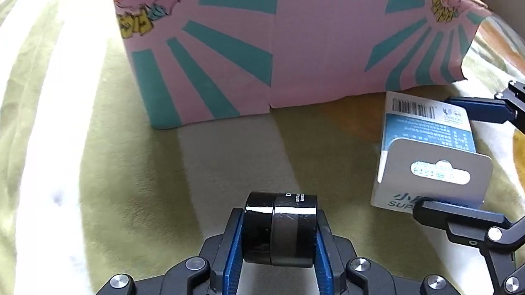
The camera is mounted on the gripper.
### Would the small black cylinder at [278, 234] make it through a 3 inches-wide passage? (yes/no)
Yes

### how far away is the small black cylinder at [278, 234] from the camera in this shot
About 4.1 inches

